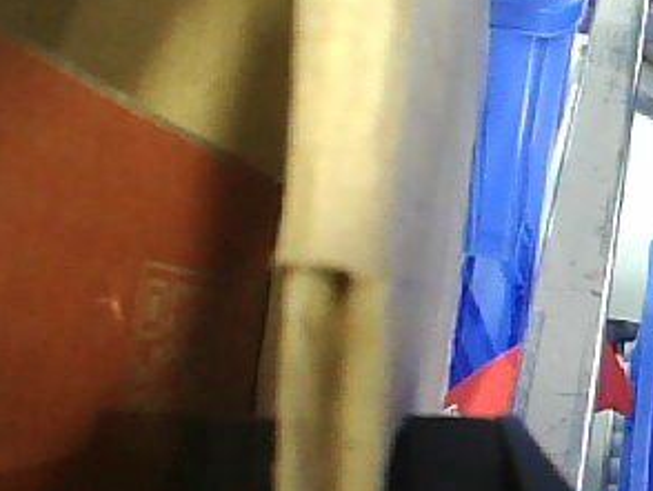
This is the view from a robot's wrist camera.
1. What depth does the camera see pixel (x=276, y=198) at, in millimetres?
I'd say 211 millimeters.
2. Which one's nearer, pixel (x=34, y=252) or pixel (x=563, y=7)?
It's pixel (x=34, y=252).
3. How far is pixel (x=543, y=481) from me, looking through this camera, in millimetres?
I'd say 94 millimeters.
4. what depth is pixel (x=587, y=312) at
Report lengths in millimetres.
Estimated at 521 millimeters.
5. Pixel (x=36, y=114): less than 300 millimeters from camera?
yes
6. Determine whether pixel (x=203, y=147) is positioned at a distance of less than 100 millimeters from the camera.
no
